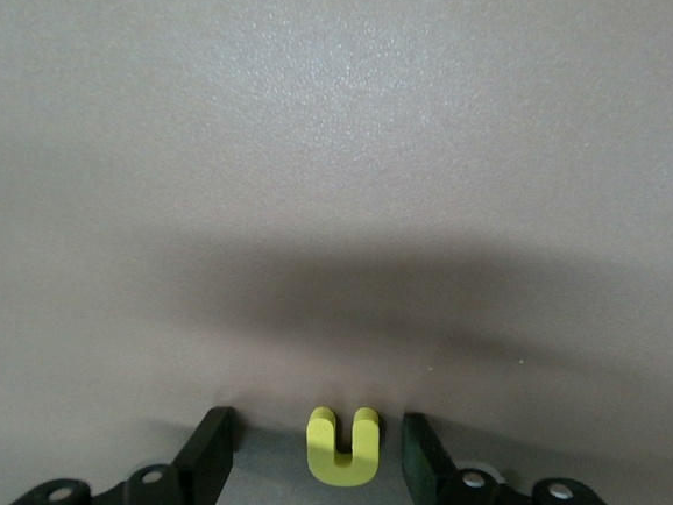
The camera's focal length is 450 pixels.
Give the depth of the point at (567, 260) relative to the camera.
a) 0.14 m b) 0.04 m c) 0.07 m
a
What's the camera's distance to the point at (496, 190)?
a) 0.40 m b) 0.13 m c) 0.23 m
b
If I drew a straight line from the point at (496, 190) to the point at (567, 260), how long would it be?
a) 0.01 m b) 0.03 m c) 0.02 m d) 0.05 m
b
